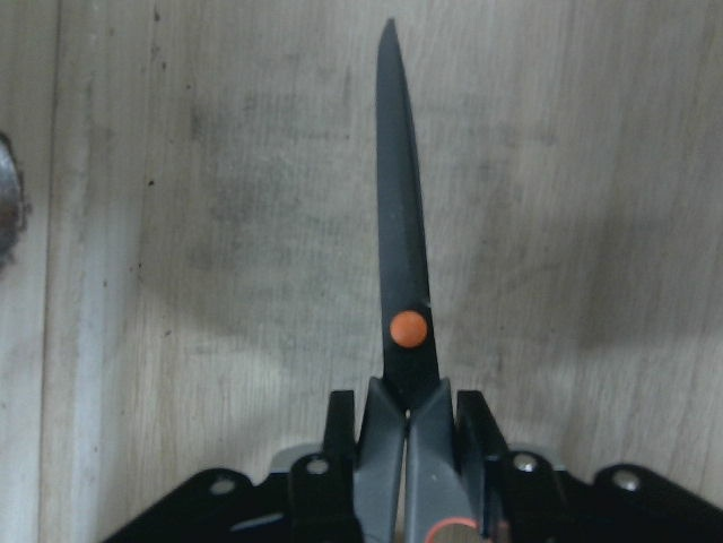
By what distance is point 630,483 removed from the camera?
0.104m

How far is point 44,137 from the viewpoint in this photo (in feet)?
0.413

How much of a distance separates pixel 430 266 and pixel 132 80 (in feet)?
0.356

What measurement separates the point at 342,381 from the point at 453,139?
89mm

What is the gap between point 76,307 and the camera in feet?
0.460

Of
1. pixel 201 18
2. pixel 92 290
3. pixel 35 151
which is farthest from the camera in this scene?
pixel 201 18

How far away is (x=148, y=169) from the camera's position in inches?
6.73

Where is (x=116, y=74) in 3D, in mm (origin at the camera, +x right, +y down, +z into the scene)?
(-70, -55, 145)

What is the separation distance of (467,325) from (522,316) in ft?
0.062

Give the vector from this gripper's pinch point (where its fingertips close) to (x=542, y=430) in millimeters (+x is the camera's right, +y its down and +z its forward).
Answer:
(49, -3, 20)

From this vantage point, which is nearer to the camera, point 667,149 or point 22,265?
point 22,265

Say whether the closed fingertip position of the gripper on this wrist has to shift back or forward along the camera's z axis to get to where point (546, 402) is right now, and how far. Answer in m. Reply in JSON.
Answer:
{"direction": "forward", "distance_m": 0.019}

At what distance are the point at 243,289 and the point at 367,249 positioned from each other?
0.044 m

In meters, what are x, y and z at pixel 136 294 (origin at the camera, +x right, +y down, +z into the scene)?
(-0.076, 0.008, 0.173)

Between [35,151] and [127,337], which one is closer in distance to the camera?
[35,151]

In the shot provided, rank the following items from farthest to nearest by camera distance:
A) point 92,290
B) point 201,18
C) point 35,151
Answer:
1. point 201,18
2. point 92,290
3. point 35,151

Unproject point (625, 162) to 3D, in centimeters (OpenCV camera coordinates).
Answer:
(8.6, -3.6, 17.3)

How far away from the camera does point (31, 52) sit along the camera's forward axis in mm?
119

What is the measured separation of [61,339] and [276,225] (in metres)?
0.070

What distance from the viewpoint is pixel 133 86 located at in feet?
0.514

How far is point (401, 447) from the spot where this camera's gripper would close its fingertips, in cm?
2.4

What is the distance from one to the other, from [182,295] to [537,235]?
120 millimetres

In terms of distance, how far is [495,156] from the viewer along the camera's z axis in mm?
172

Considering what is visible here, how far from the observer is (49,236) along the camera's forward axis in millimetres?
131

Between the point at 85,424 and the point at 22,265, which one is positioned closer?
the point at 22,265

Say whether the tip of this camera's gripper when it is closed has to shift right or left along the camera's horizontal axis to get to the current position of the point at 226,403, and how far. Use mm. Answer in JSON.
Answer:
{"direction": "left", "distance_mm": 60}

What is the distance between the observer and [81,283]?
5.55 inches
